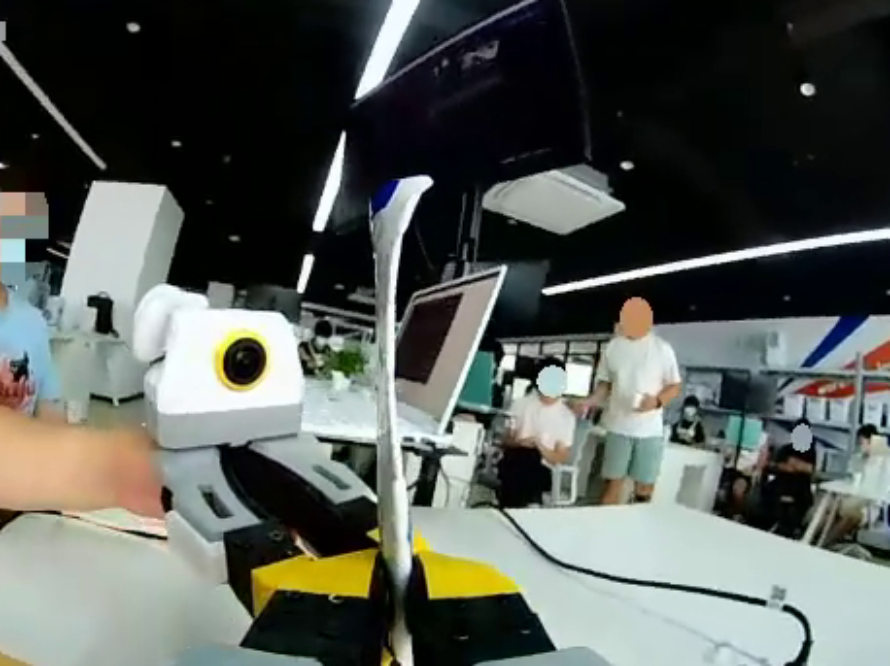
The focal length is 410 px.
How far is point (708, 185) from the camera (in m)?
2.449
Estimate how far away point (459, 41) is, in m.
0.577
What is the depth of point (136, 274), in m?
3.456
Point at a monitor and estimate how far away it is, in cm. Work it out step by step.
Position in the image: (447, 317)
Endpoints: (410, 406), (462, 278)
Span in the image = √((462 − 410)² + (406 − 278)²) = 138 px
Physical span ≈ 22.3 cm
Distance from the camera = focal length × physical span / span in the image = 410 × 22.3 / 138 = 66.3 cm
